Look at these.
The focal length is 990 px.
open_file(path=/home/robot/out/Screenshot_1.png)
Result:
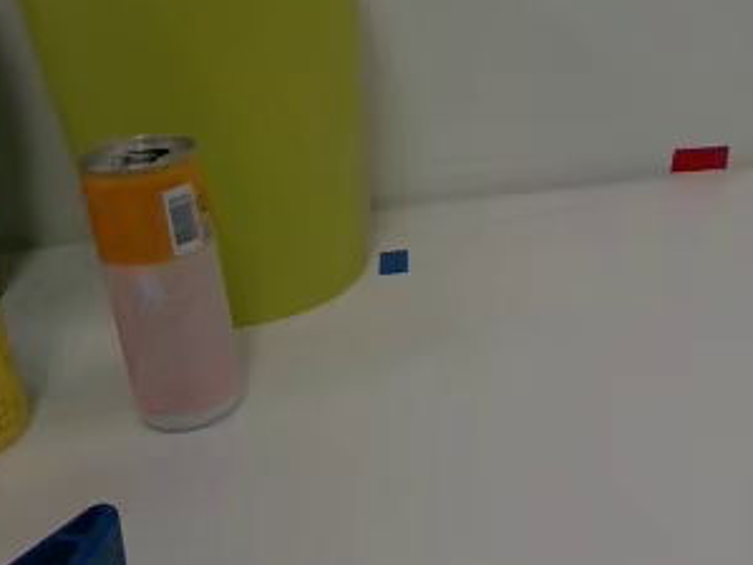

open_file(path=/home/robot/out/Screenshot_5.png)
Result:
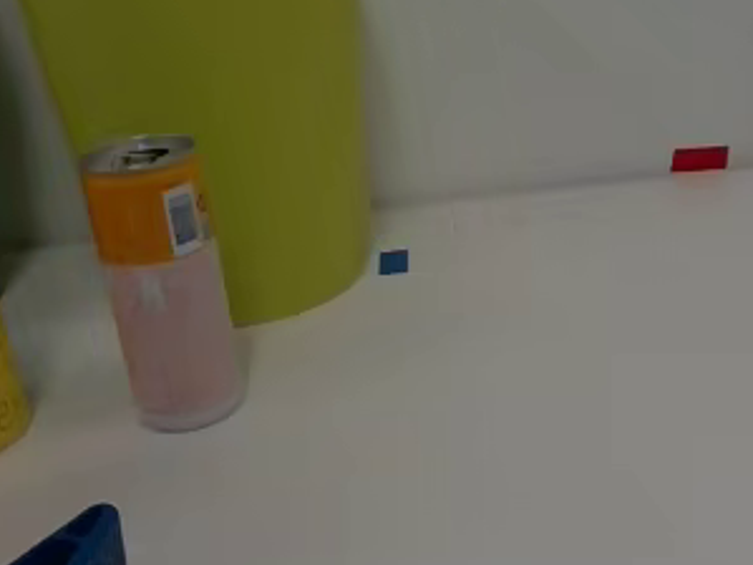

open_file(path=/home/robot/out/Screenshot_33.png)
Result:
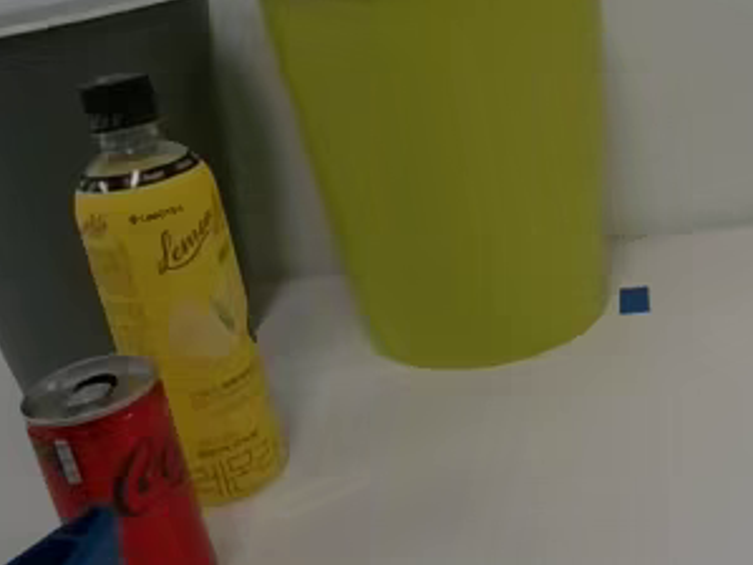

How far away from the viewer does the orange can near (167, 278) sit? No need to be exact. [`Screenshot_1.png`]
17 in
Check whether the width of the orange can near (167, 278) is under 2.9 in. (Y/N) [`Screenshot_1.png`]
Y
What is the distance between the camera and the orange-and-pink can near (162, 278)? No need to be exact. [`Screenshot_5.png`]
17 in
